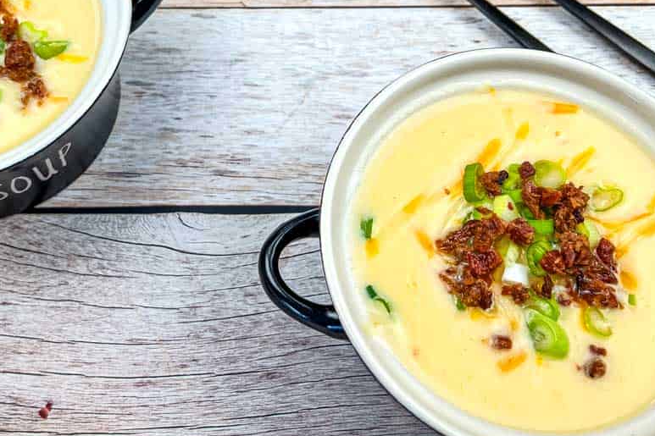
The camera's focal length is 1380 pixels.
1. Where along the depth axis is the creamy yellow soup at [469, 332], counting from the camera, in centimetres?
40.5 centimetres
